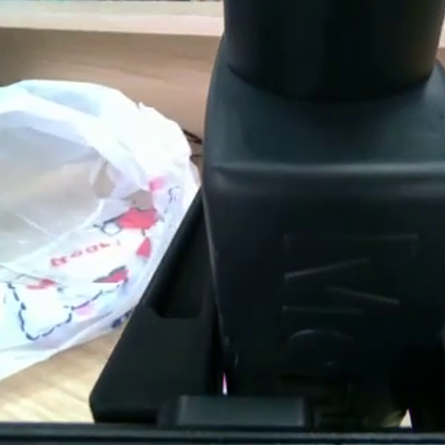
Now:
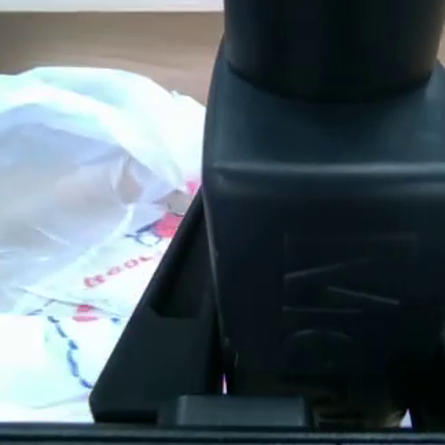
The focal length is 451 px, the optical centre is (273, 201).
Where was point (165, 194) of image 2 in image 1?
[132, 192]
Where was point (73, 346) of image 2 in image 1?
[23, 307]
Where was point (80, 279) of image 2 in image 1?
[48, 259]
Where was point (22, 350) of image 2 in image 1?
out of view
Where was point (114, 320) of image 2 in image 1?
[59, 290]
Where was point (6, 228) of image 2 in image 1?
out of view
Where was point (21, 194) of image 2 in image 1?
[9, 186]
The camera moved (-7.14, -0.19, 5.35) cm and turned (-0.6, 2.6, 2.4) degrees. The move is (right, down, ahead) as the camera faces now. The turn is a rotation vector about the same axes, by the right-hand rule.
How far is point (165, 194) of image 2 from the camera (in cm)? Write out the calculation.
Match in image 1: (132, 192)
Lens distortion: small
Corrected for the turn = (132, 192) rotated by (0.6, -2.6, -2.4) degrees = (109, 194)
Shift in x = 109 − 165 = -56 px
Pixels from centre = 109 − 273 = -164 px
Depth = (focal length × move right − pixels from centre × move ahead) / shift = (451 × (-7.14) − (-164) × 5.35) / (-56) = (-3220.14 − (-877.4)) / (-56) = -2342.74 / (-56) = 41.8 cm
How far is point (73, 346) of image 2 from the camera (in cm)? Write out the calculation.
Match in image 1: (23, 307)
Lens distortion: small
Corrected for the turn = (23, 307) rotated by (0.6, -2.6, -2.4) degrees = (1, 316)
Shift in x = 1 − 73 = -72 px
Pixels from centre = 1 − 273 = -272 px
Depth = (focal length × move right − pixels from centre × move ahead) / shift = (451 × (-7.14) − (-272) × 5.35) / (-72) = (-3220.14 − (-1455.2)) / (-72) = -1764.94 / (-72) = 24.5 cm
